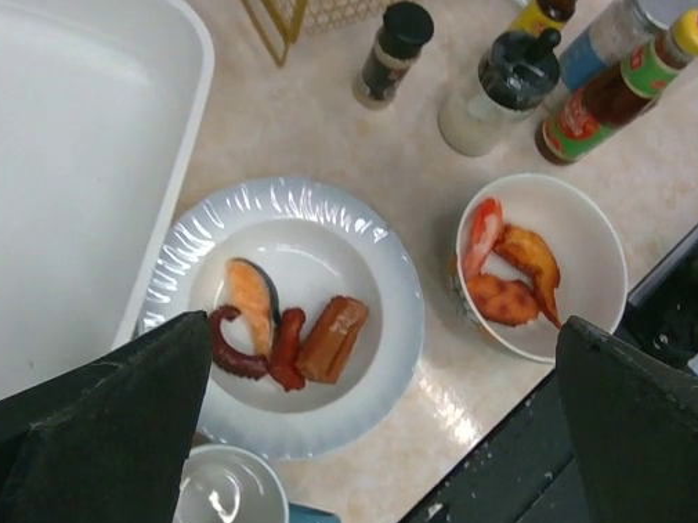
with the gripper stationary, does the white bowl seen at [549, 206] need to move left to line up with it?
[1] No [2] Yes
[2]
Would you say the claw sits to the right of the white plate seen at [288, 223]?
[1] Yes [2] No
[1]
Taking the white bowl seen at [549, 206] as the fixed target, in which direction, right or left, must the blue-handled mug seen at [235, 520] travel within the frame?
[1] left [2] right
[2]
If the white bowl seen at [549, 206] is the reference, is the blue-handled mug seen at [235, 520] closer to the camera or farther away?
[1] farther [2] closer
[2]
